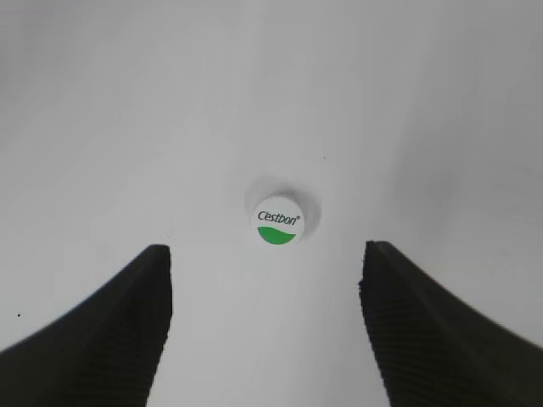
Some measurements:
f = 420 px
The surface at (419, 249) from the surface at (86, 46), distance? ~8.3 inches
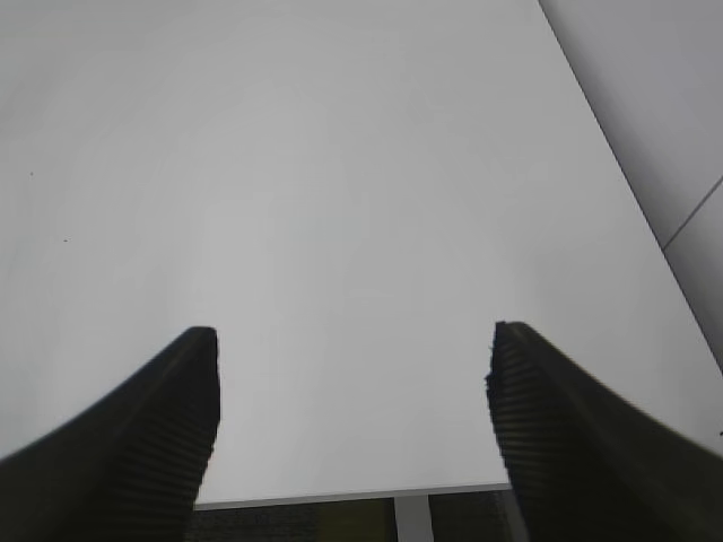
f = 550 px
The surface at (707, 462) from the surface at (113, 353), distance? ~14.2 inches
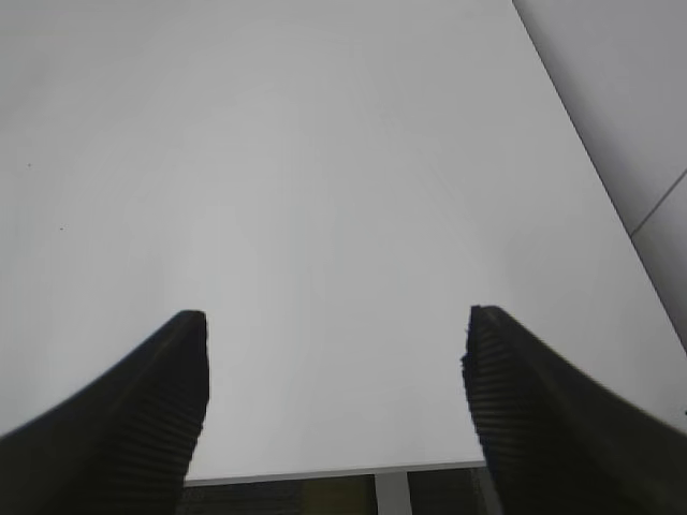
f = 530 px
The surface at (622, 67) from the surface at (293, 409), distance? ~17.0 inches
